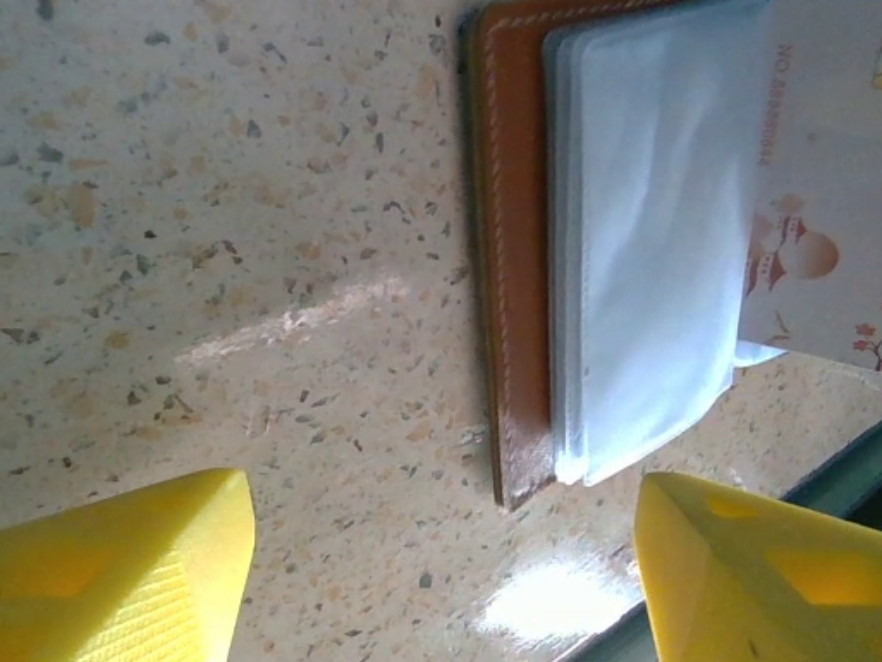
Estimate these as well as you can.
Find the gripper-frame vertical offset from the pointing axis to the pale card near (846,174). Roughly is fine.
Up 25 mm
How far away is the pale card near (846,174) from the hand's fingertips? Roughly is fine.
Roughly 110 mm
